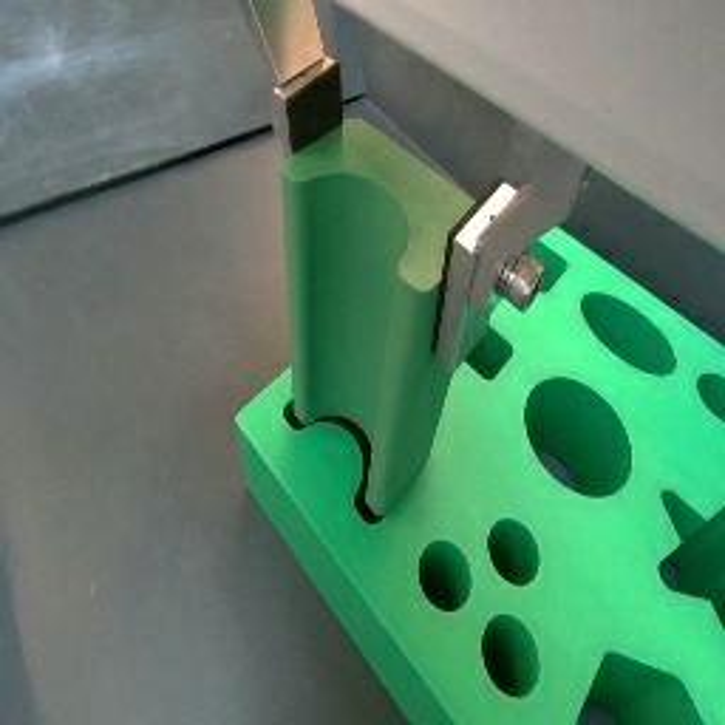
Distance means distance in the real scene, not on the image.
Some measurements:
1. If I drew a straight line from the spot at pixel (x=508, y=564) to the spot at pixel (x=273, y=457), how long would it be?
about 11.5 centimetres
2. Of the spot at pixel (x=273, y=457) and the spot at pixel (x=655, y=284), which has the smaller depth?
the spot at pixel (x=273, y=457)
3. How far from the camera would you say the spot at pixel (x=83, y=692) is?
about 18.9 centimetres
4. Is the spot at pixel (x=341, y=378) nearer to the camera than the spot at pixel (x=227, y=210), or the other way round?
the spot at pixel (x=341, y=378)
